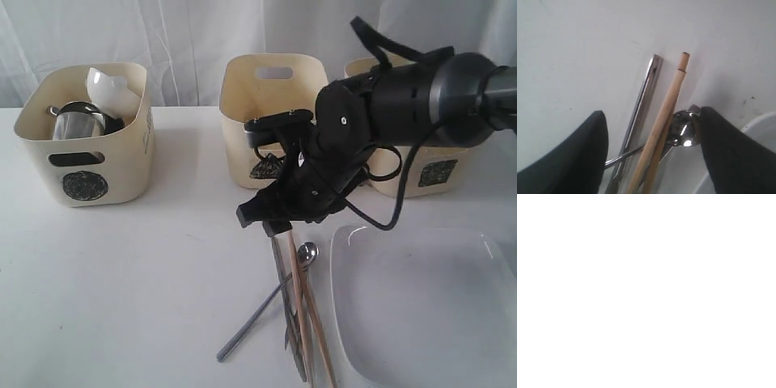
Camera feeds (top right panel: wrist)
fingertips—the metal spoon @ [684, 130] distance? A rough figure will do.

7 cm

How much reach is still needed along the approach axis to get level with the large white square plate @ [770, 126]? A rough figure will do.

6 cm

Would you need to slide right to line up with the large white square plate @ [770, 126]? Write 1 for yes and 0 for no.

1

